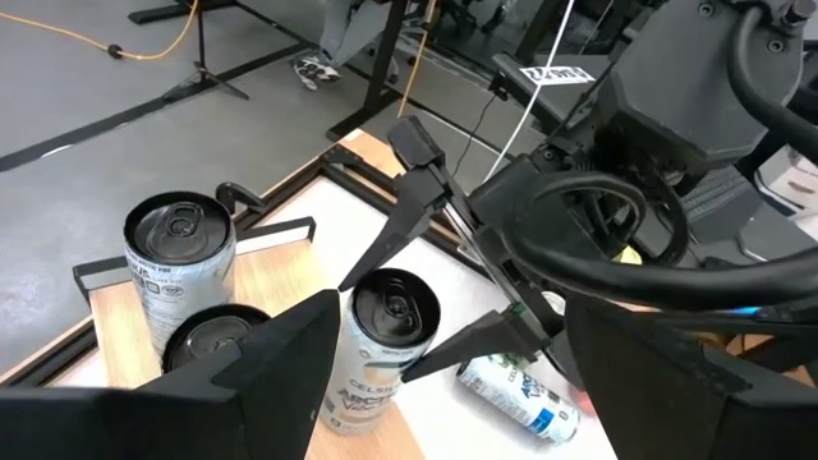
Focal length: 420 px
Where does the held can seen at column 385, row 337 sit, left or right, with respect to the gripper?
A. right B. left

B. left

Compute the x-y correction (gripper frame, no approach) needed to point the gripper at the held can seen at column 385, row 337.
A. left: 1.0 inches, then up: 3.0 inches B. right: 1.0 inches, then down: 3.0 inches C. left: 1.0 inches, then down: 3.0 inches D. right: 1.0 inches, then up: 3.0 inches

C. left: 1.0 inches, then down: 3.0 inches

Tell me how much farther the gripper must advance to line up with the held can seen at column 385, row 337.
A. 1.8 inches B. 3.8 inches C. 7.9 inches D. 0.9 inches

B. 3.8 inches

